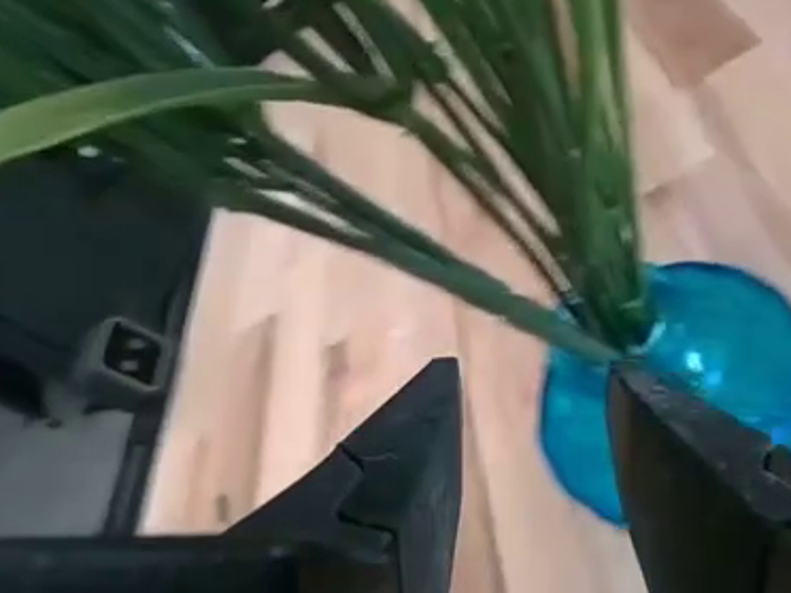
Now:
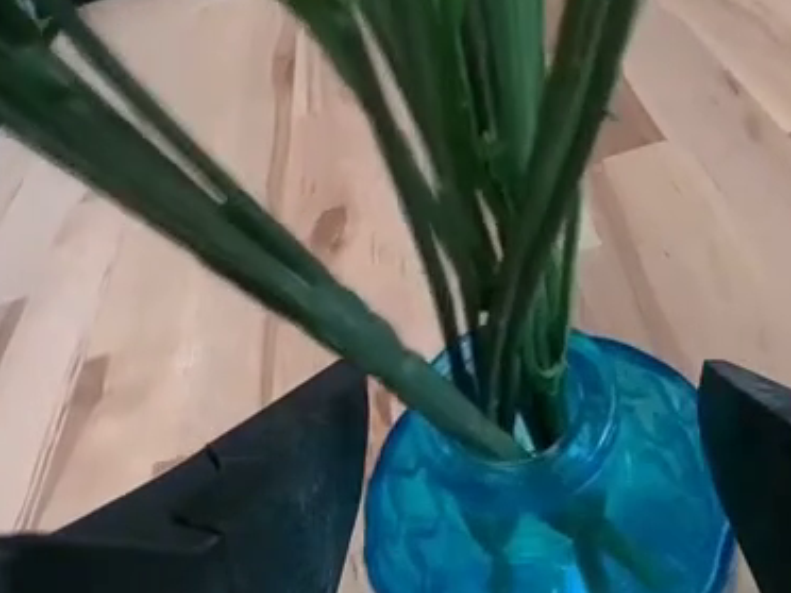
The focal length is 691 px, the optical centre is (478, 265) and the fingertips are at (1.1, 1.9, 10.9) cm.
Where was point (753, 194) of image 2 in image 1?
out of view
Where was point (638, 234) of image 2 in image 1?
[745, 137]
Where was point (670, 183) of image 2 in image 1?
[770, 83]
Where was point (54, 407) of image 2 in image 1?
[316, 383]
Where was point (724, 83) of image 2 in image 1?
out of view
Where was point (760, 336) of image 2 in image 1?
out of view
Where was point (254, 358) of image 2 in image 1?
[450, 318]
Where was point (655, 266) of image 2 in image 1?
[765, 161]
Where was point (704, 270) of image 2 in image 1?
out of view
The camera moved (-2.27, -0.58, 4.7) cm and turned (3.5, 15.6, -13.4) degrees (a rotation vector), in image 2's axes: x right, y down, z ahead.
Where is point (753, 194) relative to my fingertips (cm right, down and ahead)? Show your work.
In image 1: out of view, so can't triangulate
Depth by eye ≈ 26.3 cm
Right of the camera = (x - centre x) · depth / focal length = (753 - 478) · 26.3 / 691 = 10.5 cm
Down from the camera = (y - centre y) · depth / focal length = (194 - 265) · 26.3 / 691 = -2.7 cm
From the fingertips = (right, down, depth) - fingertips = (10.5, -2.7, 26.3) - (1.1, 1.9, 10.9) = (9.4, -4.6, 15.4) cm
Between the fingers? no
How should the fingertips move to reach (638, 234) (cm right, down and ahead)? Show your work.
In image 1: (745, 137)
Lens distortion: small
With the camera's turn undone = (745, 137) rotated by (-3.5, -15.6, 13.4) degrees = (561, 227)
Parallax in x = 561 - 638 = -77 px
Pixels from centre = 561 - 478 = 83 px
Depth = (focal length · move right - pixels from centre · move ahead) / parallax = (691 · (-2.27) - 83 · 4.7) / (-77) = (-1568.57 - 390.1) / (-77) = -1958.67 / (-77) = 25.4 cm
Right of the camera = (x - centre x) · depth / focal length = (638 - 478) · 25.4 / 691 = 5.9 cm
Down from the camera = (y - centre y) · depth / focal length = (234 - 265) · 25.4 / 691 = -1.1 cm
From the fingertips = (right, down, depth) - fingertips = (5.9, -1.1, 25.4) - (1.1, 1.9, 10.9) = (4.8, -3.0, 14.5) cm
Between the fingers? no
